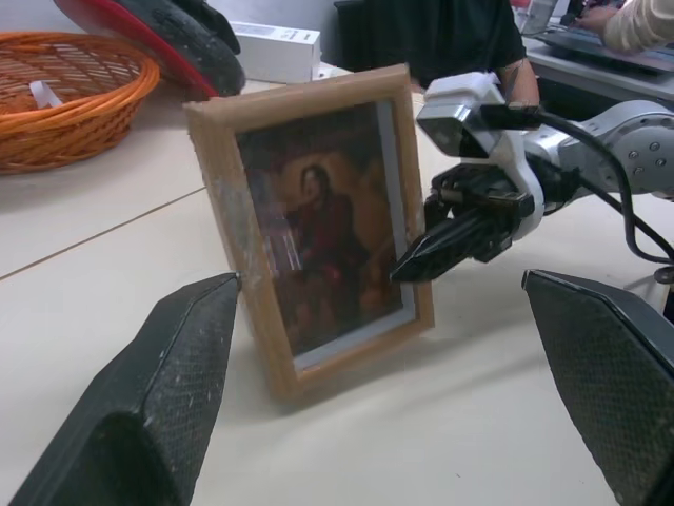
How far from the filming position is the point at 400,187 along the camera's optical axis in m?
0.238

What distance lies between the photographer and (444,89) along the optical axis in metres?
0.241

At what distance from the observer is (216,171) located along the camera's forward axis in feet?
0.631

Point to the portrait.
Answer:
[317,222]

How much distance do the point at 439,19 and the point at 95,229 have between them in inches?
34.44

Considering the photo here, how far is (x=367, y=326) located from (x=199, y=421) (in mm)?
193

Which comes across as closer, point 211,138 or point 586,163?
point 211,138

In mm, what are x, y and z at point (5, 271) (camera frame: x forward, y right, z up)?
(314, -253, -13)

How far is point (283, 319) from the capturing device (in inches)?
9.09

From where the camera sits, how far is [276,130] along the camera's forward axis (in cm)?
19.9

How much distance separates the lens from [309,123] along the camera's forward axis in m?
0.206

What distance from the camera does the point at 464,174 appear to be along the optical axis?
261 mm

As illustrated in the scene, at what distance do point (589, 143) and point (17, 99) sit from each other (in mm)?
585

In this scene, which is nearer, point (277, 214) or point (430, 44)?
point (277, 214)

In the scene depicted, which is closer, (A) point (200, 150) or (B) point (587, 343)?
(B) point (587, 343)

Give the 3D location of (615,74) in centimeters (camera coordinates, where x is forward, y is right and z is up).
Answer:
(97.5, 66.2, 43.0)

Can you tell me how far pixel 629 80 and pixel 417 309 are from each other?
103.3cm

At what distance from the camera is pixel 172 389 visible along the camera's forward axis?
0.206ft
